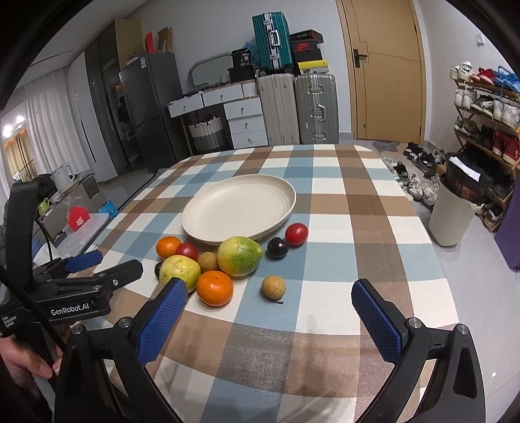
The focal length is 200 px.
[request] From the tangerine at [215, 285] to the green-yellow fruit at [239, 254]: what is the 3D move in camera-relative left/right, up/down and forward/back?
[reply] 0.024 metres to the right; 0.031 metres up; 0.017 metres forward
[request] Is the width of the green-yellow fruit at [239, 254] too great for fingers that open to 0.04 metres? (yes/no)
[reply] yes
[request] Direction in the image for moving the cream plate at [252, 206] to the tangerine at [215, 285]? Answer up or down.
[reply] down
